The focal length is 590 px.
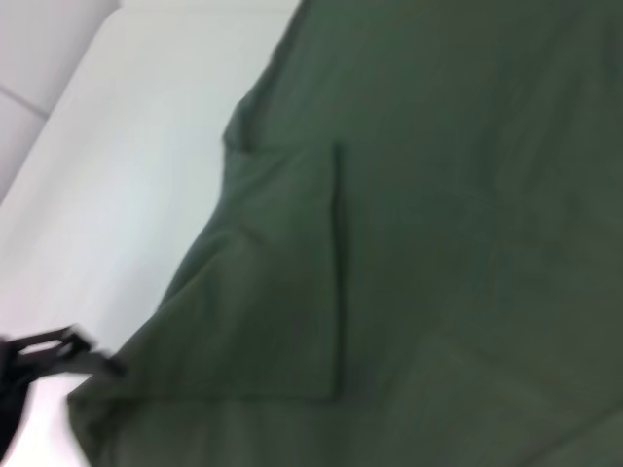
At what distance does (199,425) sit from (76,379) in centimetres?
17.1

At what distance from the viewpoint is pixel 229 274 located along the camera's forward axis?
0.446 m

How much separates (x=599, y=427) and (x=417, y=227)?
0.152 m

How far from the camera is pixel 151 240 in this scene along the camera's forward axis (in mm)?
534

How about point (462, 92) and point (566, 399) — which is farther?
point (462, 92)

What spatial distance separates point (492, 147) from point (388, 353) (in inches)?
5.59

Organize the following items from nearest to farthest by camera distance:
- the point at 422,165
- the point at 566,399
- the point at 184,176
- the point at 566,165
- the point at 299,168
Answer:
the point at 566,399 → the point at 566,165 → the point at 422,165 → the point at 299,168 → the point at 184,176

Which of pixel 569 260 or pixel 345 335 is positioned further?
pixel 345 335

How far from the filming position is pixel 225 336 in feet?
1.402

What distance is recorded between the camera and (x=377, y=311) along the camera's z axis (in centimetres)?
36.9

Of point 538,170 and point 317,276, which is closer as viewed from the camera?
point 538,170

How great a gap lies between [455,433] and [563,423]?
0.181 feet

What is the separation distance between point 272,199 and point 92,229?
240mm

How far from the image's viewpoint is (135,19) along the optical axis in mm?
707

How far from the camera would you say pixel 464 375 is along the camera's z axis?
1.063 feet

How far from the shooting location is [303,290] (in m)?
0.405

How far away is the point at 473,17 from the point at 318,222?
179 millimetres

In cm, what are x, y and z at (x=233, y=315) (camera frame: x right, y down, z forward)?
(-6.1, 5.9, 43.0)

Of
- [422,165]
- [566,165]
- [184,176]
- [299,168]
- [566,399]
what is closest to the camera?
[566,399]

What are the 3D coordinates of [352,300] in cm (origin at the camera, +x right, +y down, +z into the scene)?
(2.3, 4.2, 38.3)

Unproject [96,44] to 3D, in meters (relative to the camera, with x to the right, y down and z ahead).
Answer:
(-0.276, -0.239, 0.746)

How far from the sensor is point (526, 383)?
1.000 ft

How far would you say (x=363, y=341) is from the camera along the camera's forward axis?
36.7 centimetres
